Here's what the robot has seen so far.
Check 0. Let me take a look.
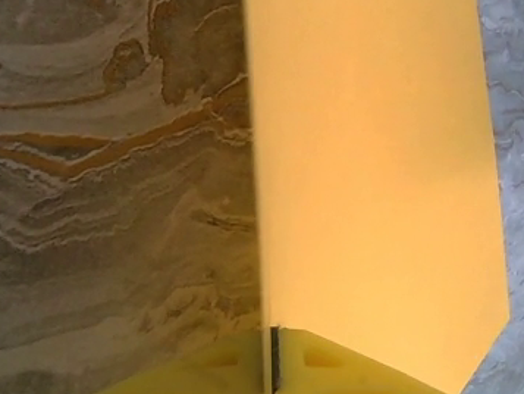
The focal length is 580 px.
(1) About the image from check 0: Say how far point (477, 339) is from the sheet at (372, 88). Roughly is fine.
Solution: 12 centimeters
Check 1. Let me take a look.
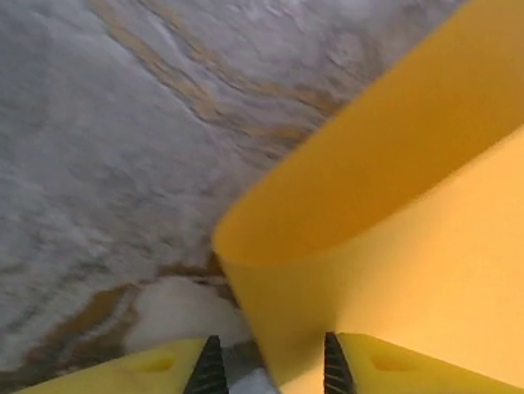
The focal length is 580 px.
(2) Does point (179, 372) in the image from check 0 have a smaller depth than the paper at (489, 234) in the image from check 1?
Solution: yes
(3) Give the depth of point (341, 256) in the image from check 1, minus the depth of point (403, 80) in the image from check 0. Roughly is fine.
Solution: -6 centimeters
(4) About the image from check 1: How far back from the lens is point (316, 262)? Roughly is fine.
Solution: 10 centimeters
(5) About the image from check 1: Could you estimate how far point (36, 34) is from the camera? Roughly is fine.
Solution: 7 centimeters
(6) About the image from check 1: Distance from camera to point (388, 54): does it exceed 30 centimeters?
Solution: no
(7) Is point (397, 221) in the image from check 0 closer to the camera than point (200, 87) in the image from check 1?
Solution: no
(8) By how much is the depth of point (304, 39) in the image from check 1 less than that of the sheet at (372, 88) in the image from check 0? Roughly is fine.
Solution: 6 centimeters
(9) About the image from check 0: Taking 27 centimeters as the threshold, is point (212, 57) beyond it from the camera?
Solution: no
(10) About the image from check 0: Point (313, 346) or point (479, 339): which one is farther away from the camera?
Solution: point (479, 339)
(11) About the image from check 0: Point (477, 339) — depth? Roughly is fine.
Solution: 22 centimeters
